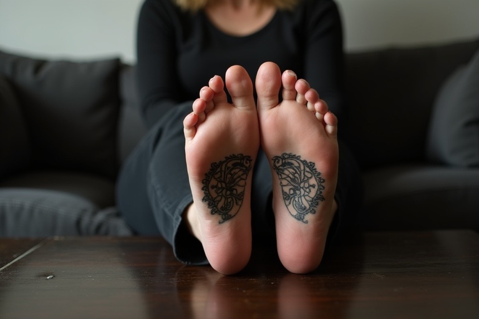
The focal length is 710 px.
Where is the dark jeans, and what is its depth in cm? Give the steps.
Position in the image: (173, 195)
Endpoints: (118, 184), (360, 200)
Apparent span = √((360 − 118)² + (200 − 184)²) = 243 px
True span ≈ 40.0 cm
Distance = focal length × true span / apparent span = 710 × 40.0 / 243 = 116.9 cm
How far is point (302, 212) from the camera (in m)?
1.03
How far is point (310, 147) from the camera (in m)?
1.03
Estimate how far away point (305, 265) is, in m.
1.04
